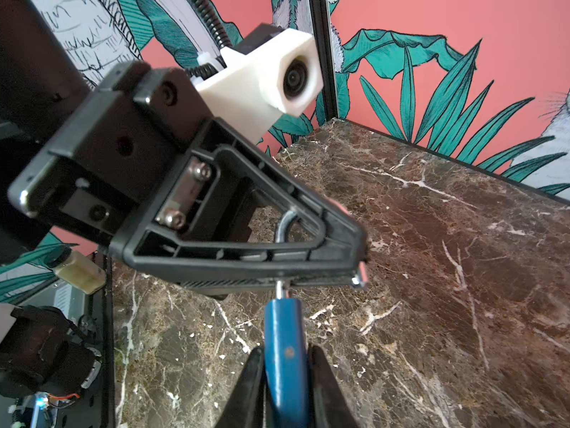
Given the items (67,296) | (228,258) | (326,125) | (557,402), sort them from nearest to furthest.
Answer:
(228,258) → (557,402) → (67,296) → (326,125)

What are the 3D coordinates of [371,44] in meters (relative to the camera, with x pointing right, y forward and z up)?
(0.198, 0.562, 0.361)

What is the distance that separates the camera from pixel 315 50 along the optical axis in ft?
0.445

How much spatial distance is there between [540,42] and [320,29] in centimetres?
45.5

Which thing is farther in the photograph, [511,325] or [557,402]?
[511,325]

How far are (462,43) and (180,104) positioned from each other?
1.723 ft

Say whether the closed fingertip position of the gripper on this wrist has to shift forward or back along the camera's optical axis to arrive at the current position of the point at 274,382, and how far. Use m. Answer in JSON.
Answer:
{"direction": "back", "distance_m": 0.020}

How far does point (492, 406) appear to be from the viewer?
0.797 ft

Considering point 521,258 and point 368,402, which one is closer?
point 368,402

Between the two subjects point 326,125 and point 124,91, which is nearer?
point 124,91

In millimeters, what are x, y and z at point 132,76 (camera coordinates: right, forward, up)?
(-56, 90, 47)

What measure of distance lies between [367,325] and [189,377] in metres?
0.265

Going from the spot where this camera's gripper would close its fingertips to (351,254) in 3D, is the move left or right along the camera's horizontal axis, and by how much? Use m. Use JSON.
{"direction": "right", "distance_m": 0.023}

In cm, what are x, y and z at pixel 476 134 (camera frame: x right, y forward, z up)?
(36.7, 46.6, 14.1)

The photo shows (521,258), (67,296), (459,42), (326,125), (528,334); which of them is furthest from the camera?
(326,125)

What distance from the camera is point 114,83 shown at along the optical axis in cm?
8.7

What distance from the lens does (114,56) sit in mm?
463

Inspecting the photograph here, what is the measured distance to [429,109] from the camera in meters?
0.518

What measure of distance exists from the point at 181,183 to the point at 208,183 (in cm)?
1.1

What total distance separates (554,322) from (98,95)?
453mm

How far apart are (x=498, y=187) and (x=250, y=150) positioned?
499mm

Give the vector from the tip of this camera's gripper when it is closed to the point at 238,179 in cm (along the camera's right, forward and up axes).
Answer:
(-1.9, 1.6, 6.8)

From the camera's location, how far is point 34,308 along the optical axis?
313 mm

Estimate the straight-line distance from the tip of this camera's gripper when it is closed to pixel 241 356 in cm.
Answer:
29.2

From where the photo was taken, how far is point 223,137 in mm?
106

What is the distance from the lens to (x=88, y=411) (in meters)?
0.336

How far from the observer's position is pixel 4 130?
0.111 metres
